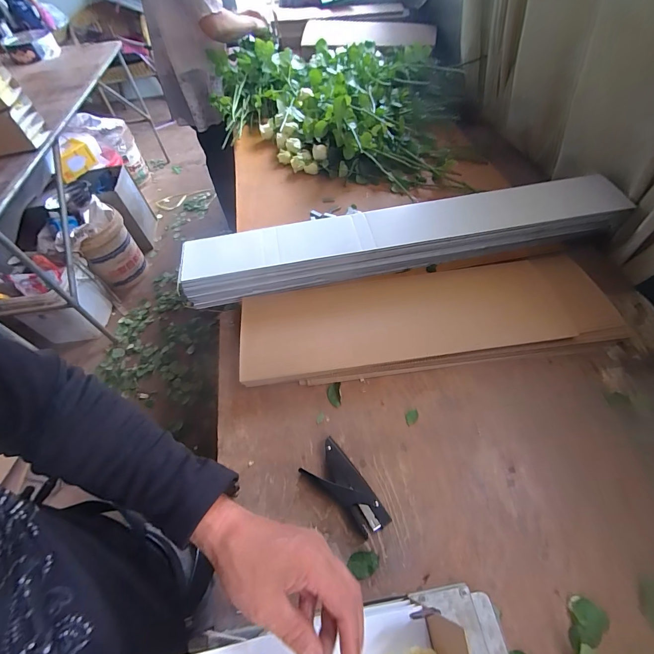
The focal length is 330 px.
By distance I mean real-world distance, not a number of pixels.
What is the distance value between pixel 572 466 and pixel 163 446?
609 millimetres

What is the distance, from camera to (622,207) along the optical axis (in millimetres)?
726

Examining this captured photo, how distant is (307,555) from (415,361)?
42.5cm

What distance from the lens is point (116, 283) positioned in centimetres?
171.2

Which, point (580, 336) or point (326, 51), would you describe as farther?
point (326, 51)

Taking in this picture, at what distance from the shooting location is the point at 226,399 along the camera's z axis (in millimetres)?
639

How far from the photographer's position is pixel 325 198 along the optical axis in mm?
984

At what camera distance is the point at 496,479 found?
1.743 feet

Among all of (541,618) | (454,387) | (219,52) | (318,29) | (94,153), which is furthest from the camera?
(94,153)

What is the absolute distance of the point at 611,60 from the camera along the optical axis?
0.747 metres

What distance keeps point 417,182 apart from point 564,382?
67.5cm

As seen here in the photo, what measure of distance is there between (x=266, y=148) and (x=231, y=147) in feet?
0.496

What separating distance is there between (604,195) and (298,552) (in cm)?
92.3

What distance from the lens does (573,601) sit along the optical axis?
1.445 ft

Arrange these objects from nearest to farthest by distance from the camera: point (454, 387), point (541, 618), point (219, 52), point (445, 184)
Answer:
point (541, 618) < point (454, 387) < point (445, 184) < point (219, 52)

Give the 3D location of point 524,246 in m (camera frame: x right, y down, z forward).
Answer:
(0.469, -0.192, 0.796)

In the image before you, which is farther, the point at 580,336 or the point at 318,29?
the point at 318,29

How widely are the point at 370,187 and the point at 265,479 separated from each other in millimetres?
850

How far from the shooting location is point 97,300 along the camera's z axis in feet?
5.147

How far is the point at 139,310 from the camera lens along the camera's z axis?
1.666m

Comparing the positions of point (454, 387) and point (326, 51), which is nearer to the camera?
point (454, 387)

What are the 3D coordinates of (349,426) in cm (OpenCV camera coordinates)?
(4.0, 17.7, 59.9)

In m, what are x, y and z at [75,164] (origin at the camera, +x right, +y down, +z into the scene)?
(-1.263, -0.814, 1.680)
